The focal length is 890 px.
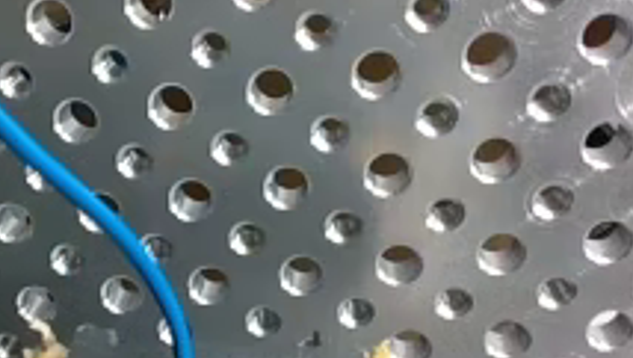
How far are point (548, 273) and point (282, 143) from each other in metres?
0.060

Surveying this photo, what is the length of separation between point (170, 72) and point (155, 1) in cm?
1.4

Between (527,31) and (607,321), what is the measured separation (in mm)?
64

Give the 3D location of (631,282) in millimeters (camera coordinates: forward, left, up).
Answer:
(188, -62, -21)

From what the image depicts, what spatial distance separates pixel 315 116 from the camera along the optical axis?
0.579ft

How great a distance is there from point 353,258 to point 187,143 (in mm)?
42

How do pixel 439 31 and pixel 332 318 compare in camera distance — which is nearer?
pixel 439 31

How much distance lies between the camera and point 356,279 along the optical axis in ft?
0.620

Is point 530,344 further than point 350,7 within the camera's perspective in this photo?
Yes

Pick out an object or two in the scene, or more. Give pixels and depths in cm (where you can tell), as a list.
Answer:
- blue cable [19,137]
- perforated table [527,176]: 18.0 cm

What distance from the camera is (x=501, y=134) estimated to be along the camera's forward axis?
0.581 ft

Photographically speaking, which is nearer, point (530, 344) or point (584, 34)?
point (584, 34)

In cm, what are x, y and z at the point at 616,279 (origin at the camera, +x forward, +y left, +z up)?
(18.8, -6.0, -2.1)

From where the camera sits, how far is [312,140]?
0.178m

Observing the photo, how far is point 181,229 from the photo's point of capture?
0.185 meters

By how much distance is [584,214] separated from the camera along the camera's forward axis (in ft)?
0.598

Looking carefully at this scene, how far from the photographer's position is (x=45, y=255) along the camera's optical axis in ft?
0.618

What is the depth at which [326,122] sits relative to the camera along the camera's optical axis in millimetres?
183
